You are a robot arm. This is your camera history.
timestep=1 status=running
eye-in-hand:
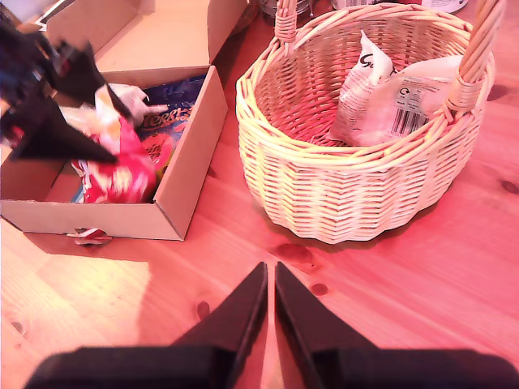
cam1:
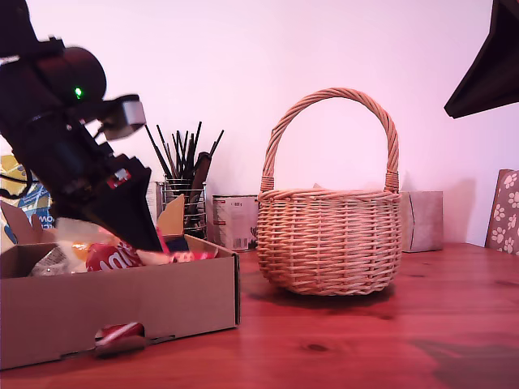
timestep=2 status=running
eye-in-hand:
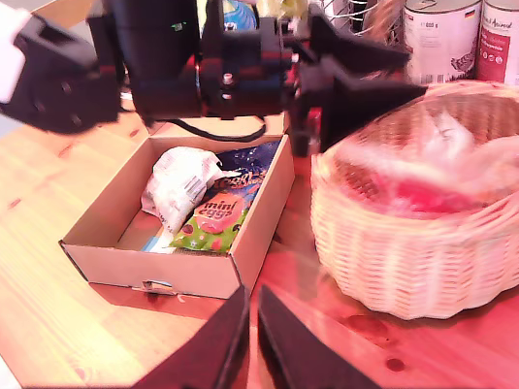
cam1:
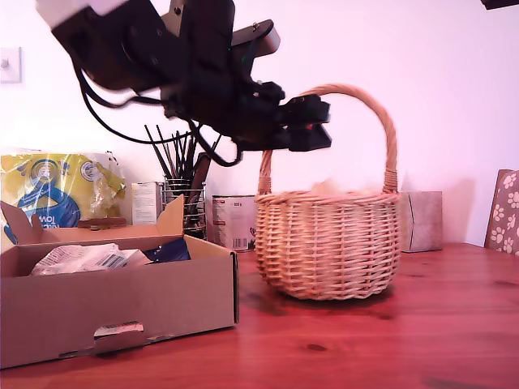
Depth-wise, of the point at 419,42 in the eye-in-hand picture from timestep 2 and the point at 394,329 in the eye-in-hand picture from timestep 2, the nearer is the point at 394,329 in the eye-in-hand picture from timestep 2.
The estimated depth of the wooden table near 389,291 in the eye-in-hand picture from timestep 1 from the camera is two hundred ninety-six millimetres.
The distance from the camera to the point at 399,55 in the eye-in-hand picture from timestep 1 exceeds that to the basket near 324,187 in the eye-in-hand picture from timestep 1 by one hundred nine millimetres.
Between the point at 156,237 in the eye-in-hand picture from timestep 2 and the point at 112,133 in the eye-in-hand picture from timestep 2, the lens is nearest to the point at 156,237 in the eye-in-hand picture from timestep 2.
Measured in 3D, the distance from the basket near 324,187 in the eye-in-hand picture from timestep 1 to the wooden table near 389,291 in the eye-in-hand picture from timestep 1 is one hundred ten millimetres.
